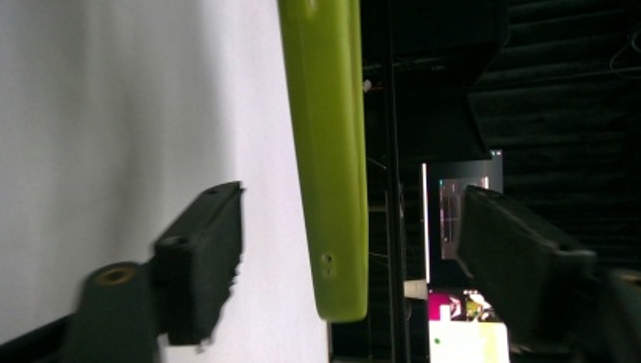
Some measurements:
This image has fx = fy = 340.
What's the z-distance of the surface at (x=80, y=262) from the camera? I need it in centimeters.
roughly 11.3cm
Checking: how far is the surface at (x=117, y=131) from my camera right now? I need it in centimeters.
roughly 13.1cm
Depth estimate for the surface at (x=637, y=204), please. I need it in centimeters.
roughly 235.1cm
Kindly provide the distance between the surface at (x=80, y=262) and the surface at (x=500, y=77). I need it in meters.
roughly 2.651m
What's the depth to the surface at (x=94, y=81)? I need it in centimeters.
roughly 12.2cm
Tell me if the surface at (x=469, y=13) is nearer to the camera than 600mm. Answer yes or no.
no
